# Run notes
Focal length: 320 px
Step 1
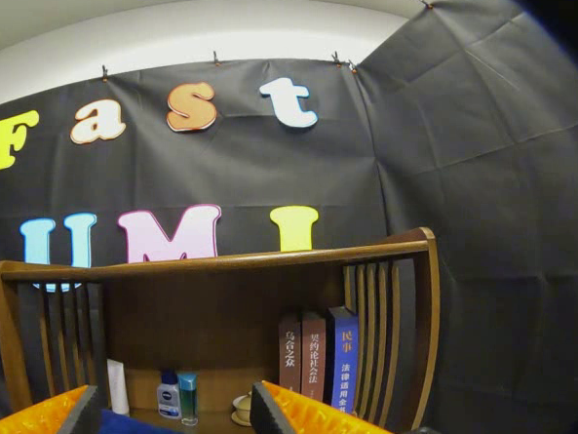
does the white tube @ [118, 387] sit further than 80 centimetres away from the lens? no
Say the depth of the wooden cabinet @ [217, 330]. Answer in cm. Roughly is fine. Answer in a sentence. Its depth is about 62 centimetres.
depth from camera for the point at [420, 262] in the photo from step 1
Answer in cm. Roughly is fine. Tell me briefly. About 36 centimetres.
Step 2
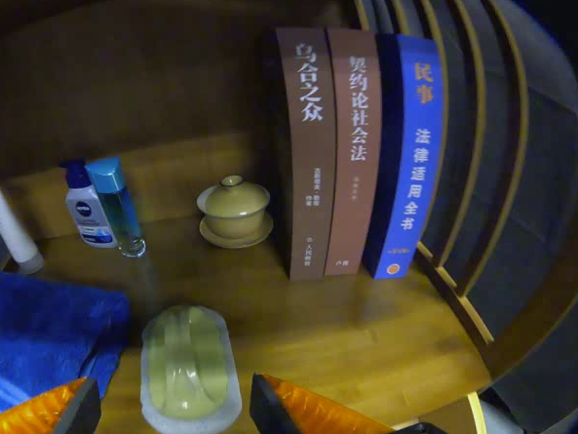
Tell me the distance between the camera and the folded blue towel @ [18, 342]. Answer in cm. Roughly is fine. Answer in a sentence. Its depth is about 16 centimetres.
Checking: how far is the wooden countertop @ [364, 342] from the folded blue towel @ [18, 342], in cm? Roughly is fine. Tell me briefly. Somewhere around 29 centimetres.
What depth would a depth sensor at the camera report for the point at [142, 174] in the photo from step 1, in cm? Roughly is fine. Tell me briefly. About 98 centimetres.
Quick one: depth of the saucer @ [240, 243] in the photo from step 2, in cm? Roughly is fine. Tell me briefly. 35 centimetres, roughly.
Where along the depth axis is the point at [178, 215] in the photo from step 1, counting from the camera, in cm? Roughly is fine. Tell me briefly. Estimated at 95 centimetres.
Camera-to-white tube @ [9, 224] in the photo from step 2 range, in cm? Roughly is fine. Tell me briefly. Looks like 28 centimetres.
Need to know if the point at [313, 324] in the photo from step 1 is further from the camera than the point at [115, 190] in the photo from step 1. no
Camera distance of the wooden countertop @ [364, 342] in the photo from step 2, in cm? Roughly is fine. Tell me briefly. Roughly 26 centimetres.
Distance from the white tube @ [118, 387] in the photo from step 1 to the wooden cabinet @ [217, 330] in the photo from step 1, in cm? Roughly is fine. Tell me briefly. About 25 centimetres apart.
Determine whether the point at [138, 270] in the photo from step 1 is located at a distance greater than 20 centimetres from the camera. yes
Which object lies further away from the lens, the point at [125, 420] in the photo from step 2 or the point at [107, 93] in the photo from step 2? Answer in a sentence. The point at [107, 93] in the photo from step 2 is the more distant one.
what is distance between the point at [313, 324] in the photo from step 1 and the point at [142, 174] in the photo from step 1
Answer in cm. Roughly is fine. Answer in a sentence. It's about 80 centimetres.
